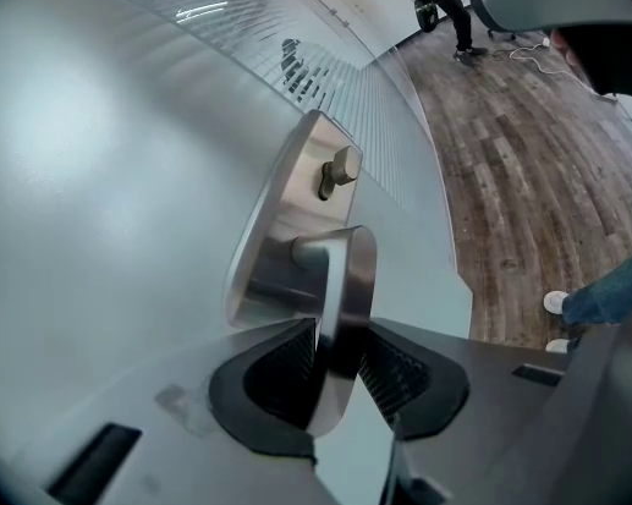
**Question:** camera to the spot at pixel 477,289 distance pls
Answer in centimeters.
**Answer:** around 70.1 cm

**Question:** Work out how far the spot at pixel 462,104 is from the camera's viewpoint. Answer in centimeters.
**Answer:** around 96.7 cm

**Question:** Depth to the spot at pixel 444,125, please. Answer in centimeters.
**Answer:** around 107.8 cm

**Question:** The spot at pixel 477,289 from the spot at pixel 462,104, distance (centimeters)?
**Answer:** around 150.5 cm

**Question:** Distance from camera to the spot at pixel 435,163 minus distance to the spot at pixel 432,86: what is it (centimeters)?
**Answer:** around -24.8 cm

